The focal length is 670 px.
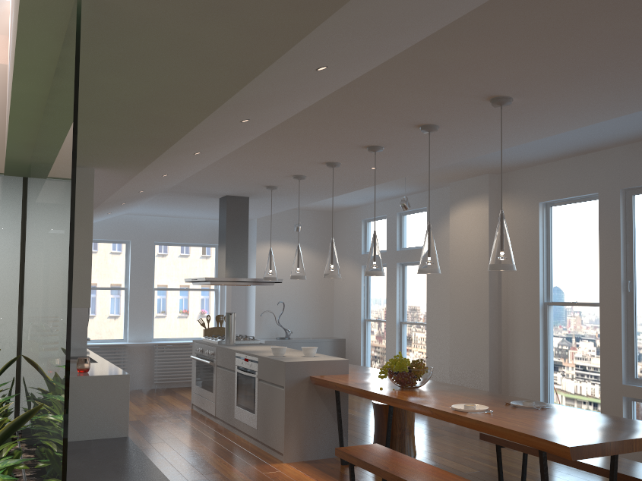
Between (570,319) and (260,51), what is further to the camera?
(570,319)

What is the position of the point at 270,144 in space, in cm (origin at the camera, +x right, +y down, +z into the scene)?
(-38, -73, 514)

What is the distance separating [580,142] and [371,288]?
4.64m

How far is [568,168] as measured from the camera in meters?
6.32

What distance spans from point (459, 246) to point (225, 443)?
3.33 metres

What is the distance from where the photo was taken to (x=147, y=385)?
32.3 feet

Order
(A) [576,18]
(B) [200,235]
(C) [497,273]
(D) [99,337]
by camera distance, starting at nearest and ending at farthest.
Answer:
(A) [576,18]
(C) [497,273]
(D) [99,337]
(B) [200,235]

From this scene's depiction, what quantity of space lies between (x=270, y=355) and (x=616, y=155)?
11.6 feet

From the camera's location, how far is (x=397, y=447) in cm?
571

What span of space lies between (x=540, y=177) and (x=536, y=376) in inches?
77.6

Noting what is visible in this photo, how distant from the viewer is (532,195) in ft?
22.1

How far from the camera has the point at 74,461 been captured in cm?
407

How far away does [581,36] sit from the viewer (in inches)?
115

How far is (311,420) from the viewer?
5.64 meters

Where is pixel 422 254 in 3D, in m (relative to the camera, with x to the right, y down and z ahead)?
(0.67, 0.09, 4.44)

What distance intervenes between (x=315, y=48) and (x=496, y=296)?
5.10 metres

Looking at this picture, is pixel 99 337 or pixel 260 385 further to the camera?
pixel 99 337

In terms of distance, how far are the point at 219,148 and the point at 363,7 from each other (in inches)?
114

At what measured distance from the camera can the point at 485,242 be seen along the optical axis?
23.5 feet

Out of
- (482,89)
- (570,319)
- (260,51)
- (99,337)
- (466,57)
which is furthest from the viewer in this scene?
(99,337)

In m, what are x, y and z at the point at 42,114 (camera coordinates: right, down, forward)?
(-1.38, -0.62, 3.40)

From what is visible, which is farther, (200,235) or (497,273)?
(200,235)

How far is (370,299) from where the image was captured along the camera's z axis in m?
9.83
